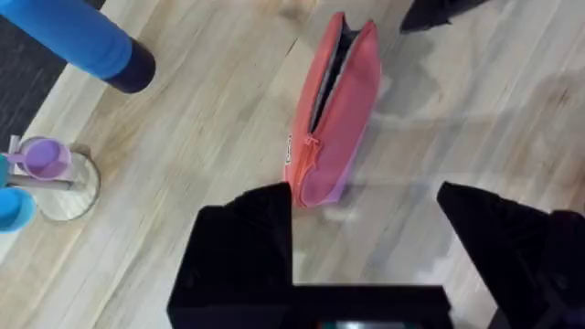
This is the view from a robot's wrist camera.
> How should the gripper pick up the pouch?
Grasp gently across its narrow sides.
> From the camera, how far is the surface at (121, 91)?
50.4 cm
> Is the surface at (468, 160) nearer to the camera than the bag at (334, 115), or the other way round?
the bag at (334, 115)
> From the camera, how far is the surface at (139, 171)?
48.0 cm
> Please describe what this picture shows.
An open zippered pouch lies on a light wooden surface beyond dark gripper parts, with a cylindrical object and a stand holding small coloured cups to the left.
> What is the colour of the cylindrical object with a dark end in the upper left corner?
The cylindrical object is blue.
